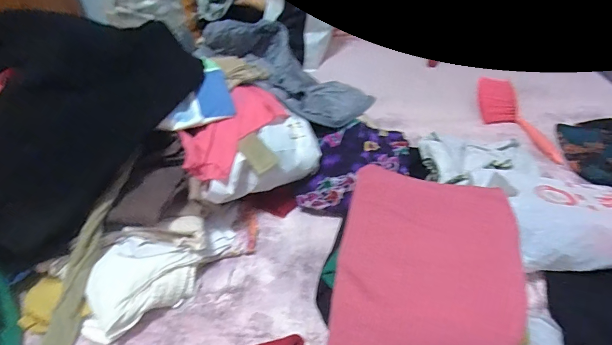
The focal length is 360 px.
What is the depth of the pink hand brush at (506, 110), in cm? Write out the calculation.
Edge pixels: (494, 78), (555, 163)
Actual span parallel to the image plane ~ 29.3 cm
Apparent span = sqrt((555 - 494)**2 + (163 - 78)**2) = 105 px
Distance = focal length * actual span / apparent span = 360 * 29.3 / 105 = 100.5 cm
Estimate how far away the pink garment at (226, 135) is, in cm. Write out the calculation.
Edge pixels: (267, 91), (187, 172)
Actual span parallel to the image plane ~ 23.0 cm
Apparent span = sqrt((267 - 187)**2 + (172 - 91)**2) = 114 px
Distance = focal length * actual span / apparent span = 360 * 23.0 / 114 = 72.6 cm
